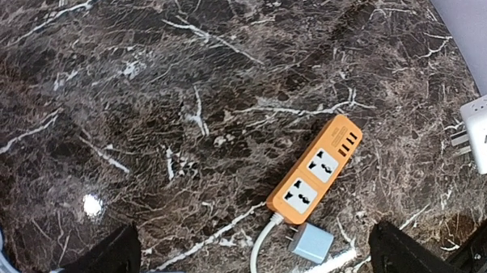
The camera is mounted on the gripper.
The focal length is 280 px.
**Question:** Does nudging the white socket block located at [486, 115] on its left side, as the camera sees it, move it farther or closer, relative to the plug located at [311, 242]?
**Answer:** farther

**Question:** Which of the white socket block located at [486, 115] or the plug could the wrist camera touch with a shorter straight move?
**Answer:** the white socket block

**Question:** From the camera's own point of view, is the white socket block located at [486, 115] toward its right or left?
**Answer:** right

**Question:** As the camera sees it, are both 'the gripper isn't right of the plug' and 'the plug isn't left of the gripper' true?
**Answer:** yes

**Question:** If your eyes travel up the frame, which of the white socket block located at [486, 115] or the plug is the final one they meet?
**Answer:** the white socket block

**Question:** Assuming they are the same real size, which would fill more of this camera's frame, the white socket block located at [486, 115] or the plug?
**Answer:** the white socket block

